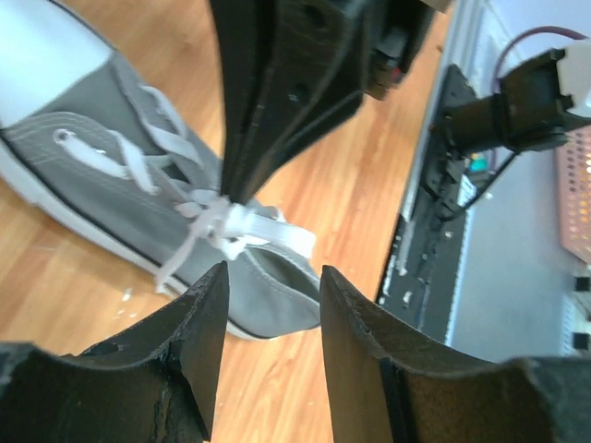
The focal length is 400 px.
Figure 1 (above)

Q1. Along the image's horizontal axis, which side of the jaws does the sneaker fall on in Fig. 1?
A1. left

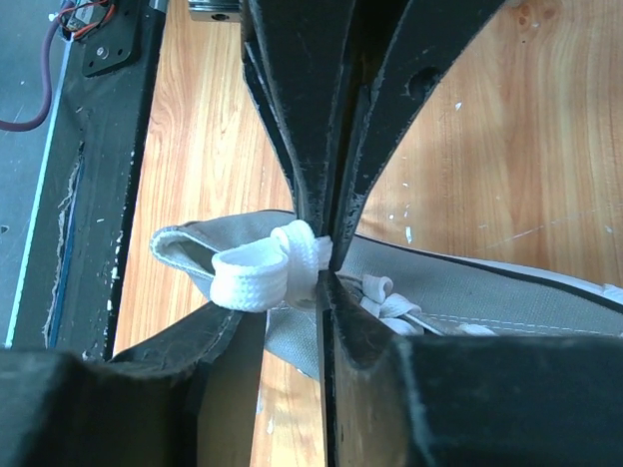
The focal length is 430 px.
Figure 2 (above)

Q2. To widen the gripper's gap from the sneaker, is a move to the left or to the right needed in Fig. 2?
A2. left

